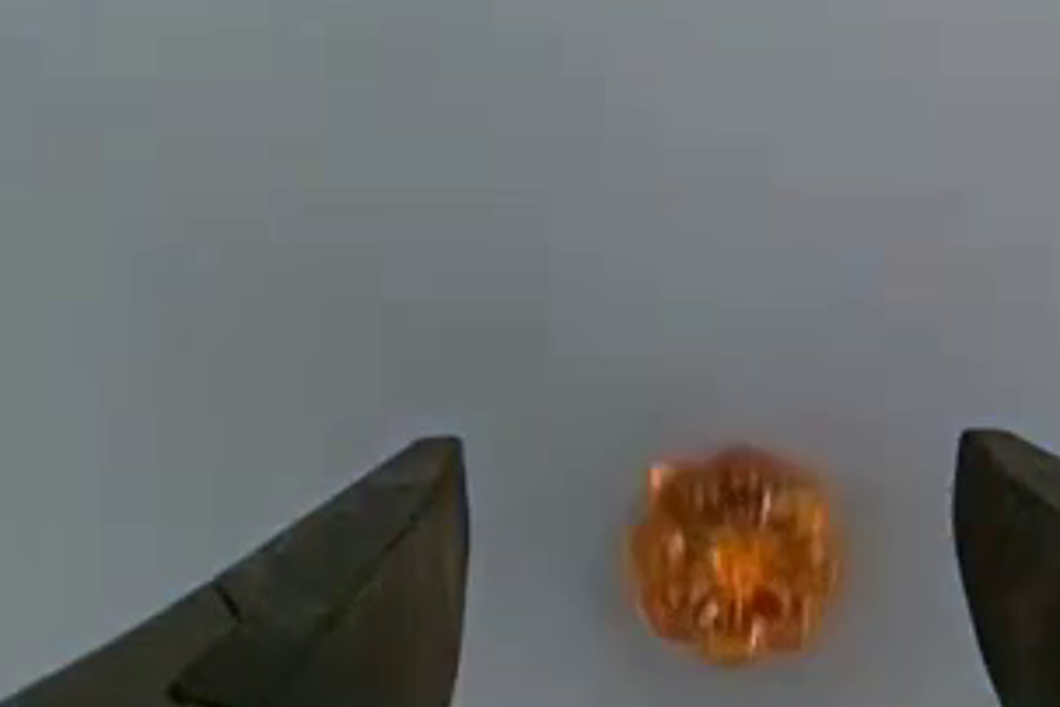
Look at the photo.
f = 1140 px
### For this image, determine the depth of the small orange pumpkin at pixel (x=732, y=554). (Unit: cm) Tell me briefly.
The distance from the camera to the small orange pumpkin at pixel (x=732, y=554) is 12.4 centimeters.

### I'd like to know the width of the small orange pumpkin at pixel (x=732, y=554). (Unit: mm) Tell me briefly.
For the small orange pumpkin at pixel (x=732, y=554), the width is 23 millimeters.

